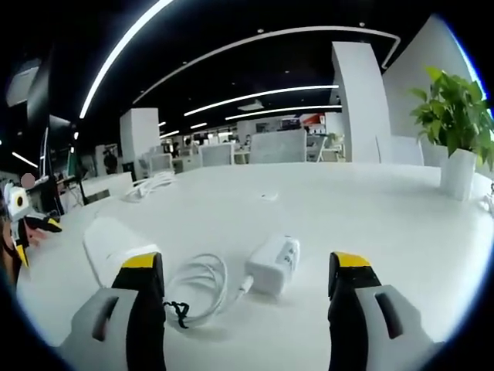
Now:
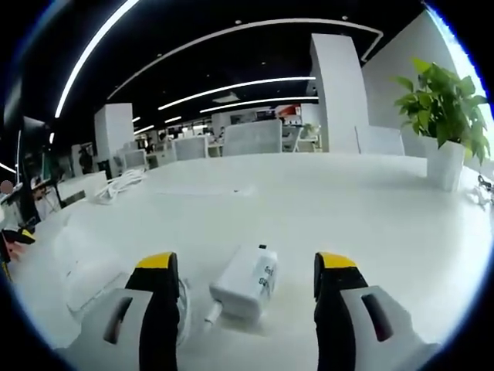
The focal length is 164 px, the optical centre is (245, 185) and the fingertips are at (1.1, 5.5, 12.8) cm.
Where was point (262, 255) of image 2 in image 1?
[287, 241]
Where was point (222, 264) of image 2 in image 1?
[252, 252]
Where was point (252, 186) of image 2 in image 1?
[277, 192]
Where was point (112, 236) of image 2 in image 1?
[146, 230]
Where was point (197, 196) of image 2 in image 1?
[227, 199]
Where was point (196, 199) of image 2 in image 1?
[226, 201]
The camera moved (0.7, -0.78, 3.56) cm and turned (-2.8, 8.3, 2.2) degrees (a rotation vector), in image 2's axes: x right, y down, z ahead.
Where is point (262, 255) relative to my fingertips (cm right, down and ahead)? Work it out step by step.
Match in image 1: (287, 241)
Lens distortion: small
With the camera's turn undone = (287, 241) rotated by (2.8, -8.3, -2.2) degrees = (264, 230)
Disparity in y = 230 − 255 = -25 px
Pixels from centre = 230 − 185 = 45 px
Depth = (focal length × move down − pixels from centre × move ahead) ÷ disparity = (164 × (-0.78) − 45 × 3.56) ÷ (-25) = (-127.92 − 160.2) ÷ (-25) = -288.12 ÷ (-25) = 11.5 cm
Right of the camera ≈ 1.3 cm
Down from the camera ≈ 5.3 cm
From the fingertips = (right, down, depth) − fingertips = (1.3, 5.3, 11.5) − (1.1, 5.5, 12.8) = (0.2, -0.2, -1.3) cm
Would the fingertips close on that exact spot? yes
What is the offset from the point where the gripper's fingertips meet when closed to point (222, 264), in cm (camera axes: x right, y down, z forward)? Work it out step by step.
Match in image 1: (252, 252)
Lens distortion: too large to triangulate
Depth by eye ≈ 15.1 cm
Right of the camera ≈ -2.3 cm
Down from the camera ≈ 8.0 cm
From the fingertips = (right, down, depth) − fingertips = (-2.3, 8.0, 15.1) − (1.1, 5.5, 12.8) = (-3.4, 2.5, 2.3) cm
Would the fingertips close on that exact spot? no
